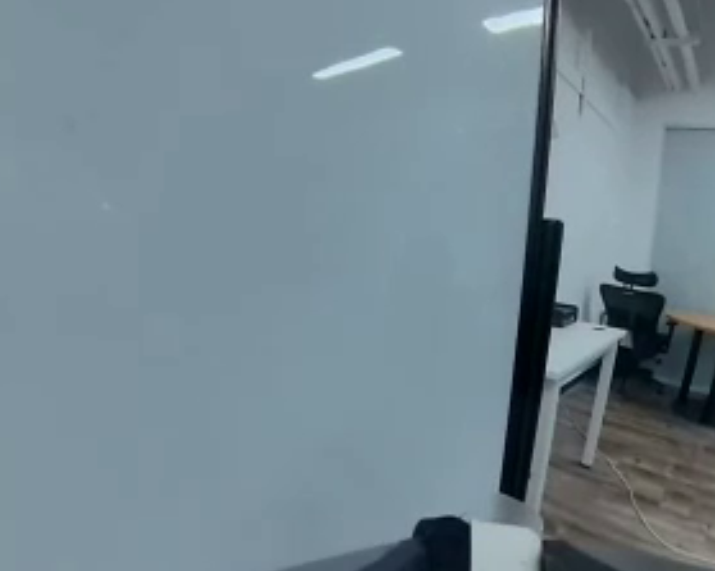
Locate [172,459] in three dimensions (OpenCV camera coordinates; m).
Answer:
(-0.069, 0.059, 0.132)

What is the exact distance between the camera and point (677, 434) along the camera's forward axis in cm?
185.0

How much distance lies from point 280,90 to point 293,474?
0.515 feet

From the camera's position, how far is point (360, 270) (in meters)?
0.180

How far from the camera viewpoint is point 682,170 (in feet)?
8.295

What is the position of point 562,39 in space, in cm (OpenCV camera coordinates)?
(112.8, -156.2, 199.5)

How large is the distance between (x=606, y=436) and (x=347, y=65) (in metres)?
2.550

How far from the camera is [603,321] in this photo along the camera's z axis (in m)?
2.800

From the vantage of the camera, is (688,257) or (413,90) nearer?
(413,90)

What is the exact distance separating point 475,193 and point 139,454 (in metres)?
0.213

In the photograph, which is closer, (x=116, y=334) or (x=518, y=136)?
(x=116, y=334)

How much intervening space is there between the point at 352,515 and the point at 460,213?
183mm

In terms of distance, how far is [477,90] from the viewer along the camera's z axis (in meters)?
0.217

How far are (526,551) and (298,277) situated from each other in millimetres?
127

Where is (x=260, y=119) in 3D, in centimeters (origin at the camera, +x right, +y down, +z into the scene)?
(-3.6, -6.0, 14.2)

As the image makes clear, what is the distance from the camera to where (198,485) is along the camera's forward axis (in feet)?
0.452

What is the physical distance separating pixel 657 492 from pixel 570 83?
2475 millimetres

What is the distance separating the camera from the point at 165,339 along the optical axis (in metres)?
0.130

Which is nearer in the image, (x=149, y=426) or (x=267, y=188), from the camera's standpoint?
(x=149, y=426)

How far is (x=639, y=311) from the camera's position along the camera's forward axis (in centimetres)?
241.1

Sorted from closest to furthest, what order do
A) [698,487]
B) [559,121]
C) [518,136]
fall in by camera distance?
[518,136]
[698,487]
[559,121]

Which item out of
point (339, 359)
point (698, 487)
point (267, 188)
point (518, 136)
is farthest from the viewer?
point (698, 487)

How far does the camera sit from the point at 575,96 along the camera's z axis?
2158mm
